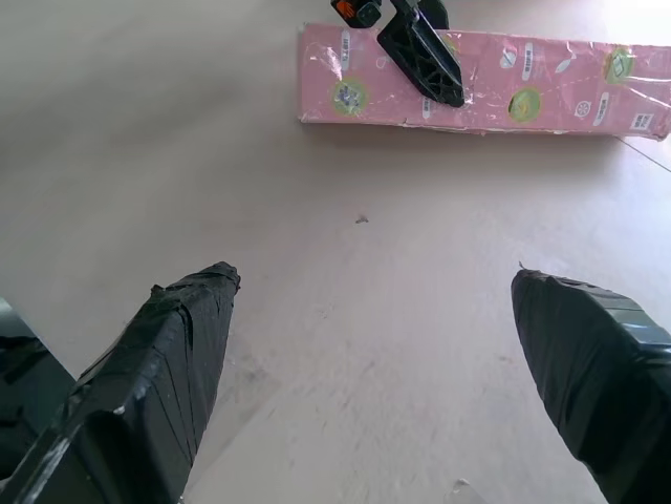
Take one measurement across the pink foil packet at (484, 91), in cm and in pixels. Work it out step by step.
Actual size ≈ 6.0 cm
Opposite edges: (482, 133), (488, 34)
Size in the image = √((488 − 482)² + (133 − 34)²) = 99 px
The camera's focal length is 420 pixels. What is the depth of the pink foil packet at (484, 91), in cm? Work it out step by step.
Distance = focal length × actual size / size in the image = 420 × 6.0 / 99 = 25.5 cm
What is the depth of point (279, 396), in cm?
19.5
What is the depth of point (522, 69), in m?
0.263
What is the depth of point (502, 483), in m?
0.184
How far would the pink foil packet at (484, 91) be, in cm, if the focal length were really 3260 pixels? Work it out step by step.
Distance = focal length × actual size / size in the image = 3260 × 6.0 / 99 = 197.6 cm
